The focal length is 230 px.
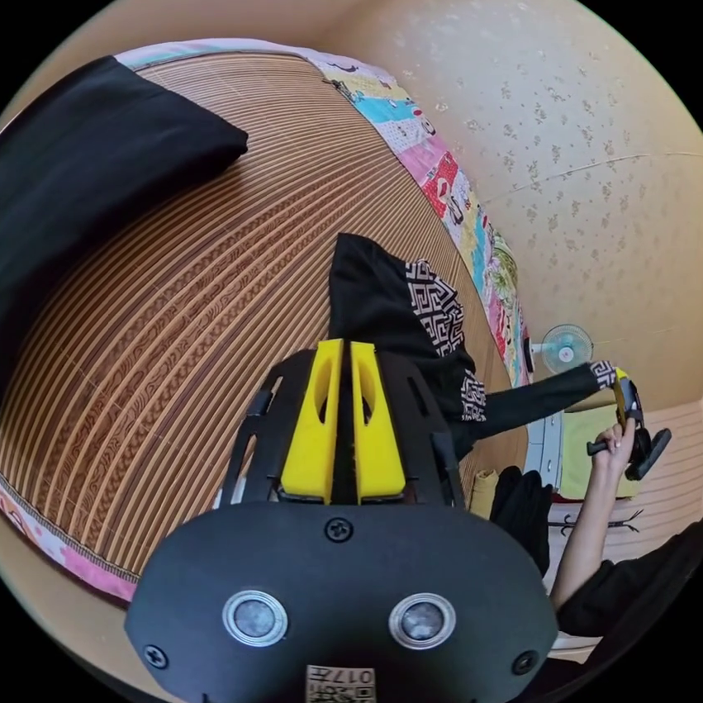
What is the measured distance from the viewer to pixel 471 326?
2.151 feet

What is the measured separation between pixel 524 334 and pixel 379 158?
5.413 feet

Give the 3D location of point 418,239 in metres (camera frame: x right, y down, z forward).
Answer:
(0.154, -0.254, 0.486)

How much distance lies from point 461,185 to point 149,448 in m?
1.412

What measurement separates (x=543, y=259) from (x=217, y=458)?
5.955ft

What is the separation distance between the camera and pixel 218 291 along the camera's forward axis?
0.197 m

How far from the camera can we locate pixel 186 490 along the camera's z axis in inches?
6.00

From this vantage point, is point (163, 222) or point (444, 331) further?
point (444, 331)

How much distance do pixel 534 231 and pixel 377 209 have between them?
134.3 cm

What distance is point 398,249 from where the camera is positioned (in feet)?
1.386

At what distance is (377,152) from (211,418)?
625 millimetres

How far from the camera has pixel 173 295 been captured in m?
0.167

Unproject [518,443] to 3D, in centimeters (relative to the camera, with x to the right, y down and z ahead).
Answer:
(93.1, 51.3, 104.8)

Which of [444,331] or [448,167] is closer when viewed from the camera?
[444,331]

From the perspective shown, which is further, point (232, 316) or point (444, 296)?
point (444, 296)

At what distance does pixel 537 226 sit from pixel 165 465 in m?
1.772

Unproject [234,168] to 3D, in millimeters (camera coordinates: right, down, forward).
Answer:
(-142, -222, 207)

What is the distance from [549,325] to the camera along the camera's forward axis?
1.437m

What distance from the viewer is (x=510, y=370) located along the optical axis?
1035 millimetres

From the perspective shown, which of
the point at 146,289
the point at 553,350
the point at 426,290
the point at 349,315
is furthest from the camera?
the point at 553,350

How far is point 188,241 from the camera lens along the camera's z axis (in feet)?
0.578

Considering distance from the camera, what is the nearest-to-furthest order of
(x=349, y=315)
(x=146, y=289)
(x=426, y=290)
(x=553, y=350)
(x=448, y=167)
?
(x=146, y=289)
(x=349, y=315)
(x=426, y=290)
(x=448, y=167)
(x=553, y=350)

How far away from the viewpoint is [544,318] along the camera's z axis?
142.4 centimetres
